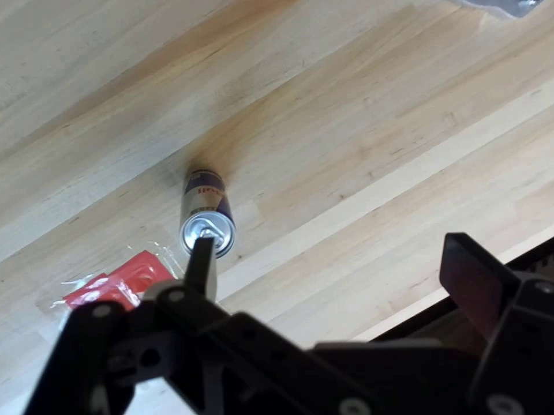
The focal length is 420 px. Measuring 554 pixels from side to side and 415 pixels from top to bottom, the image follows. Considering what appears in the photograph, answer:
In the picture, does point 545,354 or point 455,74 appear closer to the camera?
point 545,354

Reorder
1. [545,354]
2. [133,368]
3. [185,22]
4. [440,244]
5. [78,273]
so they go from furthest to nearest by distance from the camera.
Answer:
[440,244]
[78,273]
[185,22]
[133,368]
[545,354]

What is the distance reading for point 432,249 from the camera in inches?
23.27

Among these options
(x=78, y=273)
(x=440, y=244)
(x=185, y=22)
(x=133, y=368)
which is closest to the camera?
(x=133, y=368)

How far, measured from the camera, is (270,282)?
56.3cm

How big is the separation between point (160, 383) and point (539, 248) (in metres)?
0.571

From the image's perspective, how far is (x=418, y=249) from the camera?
0.588 metres

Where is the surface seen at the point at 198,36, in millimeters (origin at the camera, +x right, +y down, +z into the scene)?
(-82, -178, 435)

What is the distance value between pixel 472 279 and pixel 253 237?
1.315 feet

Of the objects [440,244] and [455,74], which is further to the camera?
[440,244]

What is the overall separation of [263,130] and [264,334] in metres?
0.410

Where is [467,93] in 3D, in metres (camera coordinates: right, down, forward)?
(0.225, -0.135, 0.520)

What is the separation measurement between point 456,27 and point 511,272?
0.439 m

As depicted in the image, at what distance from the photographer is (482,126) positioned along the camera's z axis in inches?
21.23

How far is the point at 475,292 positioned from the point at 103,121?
40.6 cm

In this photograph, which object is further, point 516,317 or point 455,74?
point 455,74

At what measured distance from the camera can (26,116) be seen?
1.380 feet

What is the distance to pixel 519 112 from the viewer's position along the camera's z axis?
0.541m

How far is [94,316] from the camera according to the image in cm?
10.3

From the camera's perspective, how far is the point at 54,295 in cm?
49.4

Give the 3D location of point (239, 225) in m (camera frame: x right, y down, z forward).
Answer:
(-0.048, 0.022, 0.523)

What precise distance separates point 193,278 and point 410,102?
449 mm

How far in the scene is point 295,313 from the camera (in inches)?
23.15
